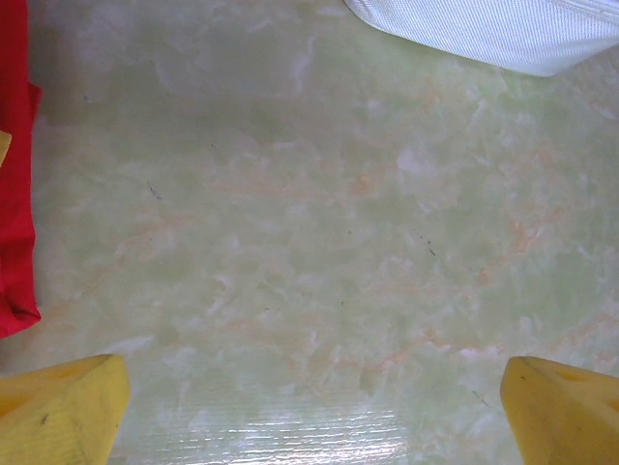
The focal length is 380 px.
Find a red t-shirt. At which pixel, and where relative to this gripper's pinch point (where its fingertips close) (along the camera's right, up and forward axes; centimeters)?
(14, 174), offset (-13.5, 5.6, 7.6)

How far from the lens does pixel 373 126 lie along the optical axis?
26.7cm

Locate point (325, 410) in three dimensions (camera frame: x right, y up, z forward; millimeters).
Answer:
(10, -116, 246)

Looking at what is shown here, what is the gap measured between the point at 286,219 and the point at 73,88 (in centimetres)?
14.2

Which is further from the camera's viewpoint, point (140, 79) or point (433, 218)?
point (433, 218)

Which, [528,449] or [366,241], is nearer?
[528,449]

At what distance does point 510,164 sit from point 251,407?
265mm

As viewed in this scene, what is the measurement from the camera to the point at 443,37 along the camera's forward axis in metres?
0.27

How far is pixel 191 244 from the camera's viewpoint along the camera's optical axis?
0.23 metres

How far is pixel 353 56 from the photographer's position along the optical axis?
26.5 cm

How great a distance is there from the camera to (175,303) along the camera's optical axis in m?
0.22

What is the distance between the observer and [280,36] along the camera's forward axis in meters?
0.25

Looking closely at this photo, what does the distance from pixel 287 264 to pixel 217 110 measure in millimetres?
105

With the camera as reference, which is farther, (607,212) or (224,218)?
(607,212)

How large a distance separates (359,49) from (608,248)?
27.9 centimetres

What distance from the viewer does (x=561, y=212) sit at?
0.32 m

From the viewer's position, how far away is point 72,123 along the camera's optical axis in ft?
0.69

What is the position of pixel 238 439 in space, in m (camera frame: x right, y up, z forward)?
(-0.043, -0.125, 0.228)
